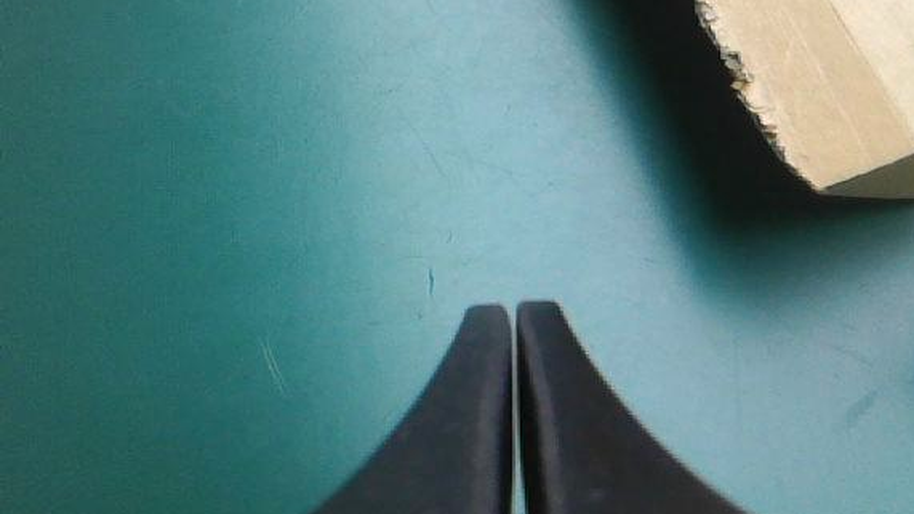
The smooth teal-green cover at x=354, y=76 closer than 10cm to the fingertips?
a: No b: Yes
a
